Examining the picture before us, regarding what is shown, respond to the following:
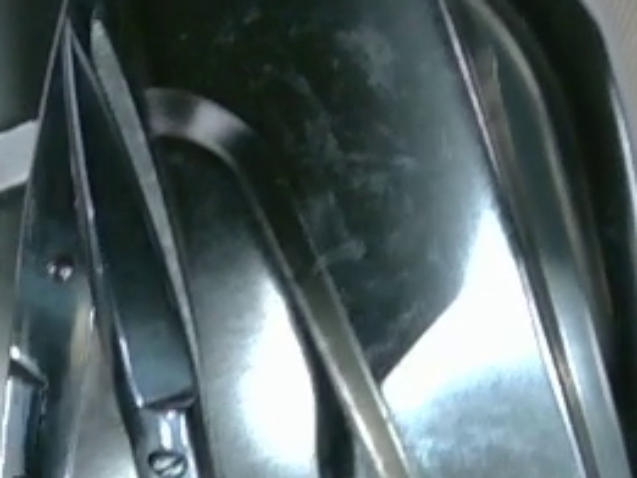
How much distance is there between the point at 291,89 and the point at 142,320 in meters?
0.033

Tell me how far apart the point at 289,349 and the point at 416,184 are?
0.093 ft

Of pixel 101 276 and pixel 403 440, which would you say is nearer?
pixel 101 276

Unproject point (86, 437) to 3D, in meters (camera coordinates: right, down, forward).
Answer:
(-0.033, 0.028, 0.145)

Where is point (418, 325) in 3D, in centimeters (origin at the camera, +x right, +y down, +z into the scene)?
(1.2, 1.1, 13.7)

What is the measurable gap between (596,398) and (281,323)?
0.043 meters

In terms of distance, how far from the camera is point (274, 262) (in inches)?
5.16

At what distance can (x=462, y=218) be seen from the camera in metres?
0.128

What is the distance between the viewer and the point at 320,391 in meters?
0.142

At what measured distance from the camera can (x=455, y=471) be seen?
0.151m

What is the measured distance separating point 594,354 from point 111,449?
66 mm

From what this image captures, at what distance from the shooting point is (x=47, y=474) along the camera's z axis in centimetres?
14.6

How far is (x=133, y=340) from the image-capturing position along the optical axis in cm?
13.0

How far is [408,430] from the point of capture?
0.480ft

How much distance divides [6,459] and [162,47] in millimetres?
67

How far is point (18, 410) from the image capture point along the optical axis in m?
0.141

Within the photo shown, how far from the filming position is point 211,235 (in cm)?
12.9

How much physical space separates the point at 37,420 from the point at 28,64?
5.1 cm

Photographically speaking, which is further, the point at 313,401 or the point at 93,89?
the point at 313,401

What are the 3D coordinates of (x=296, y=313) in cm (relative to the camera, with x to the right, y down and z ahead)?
(-0.3, 1.0, 13.6)
